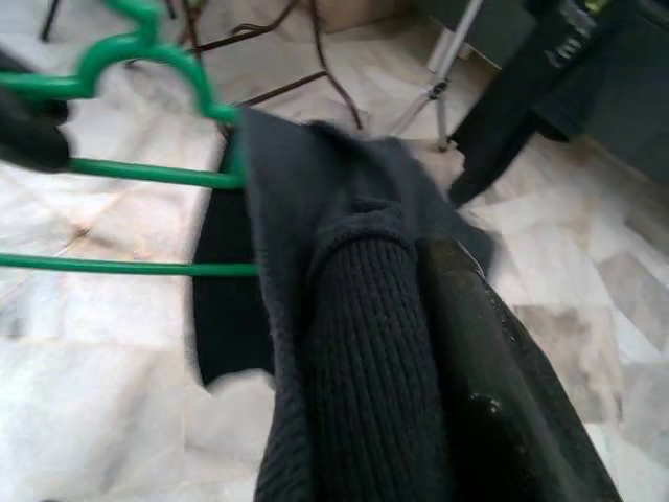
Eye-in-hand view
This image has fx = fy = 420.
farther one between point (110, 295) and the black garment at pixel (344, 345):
Point (110, 295).
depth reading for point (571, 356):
113.7 centimetres.
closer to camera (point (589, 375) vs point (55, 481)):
Point (55, 481).
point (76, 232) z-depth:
97.5 centimetres.
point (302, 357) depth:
6.7 centimetres.
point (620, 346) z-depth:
120.1 centimetres.
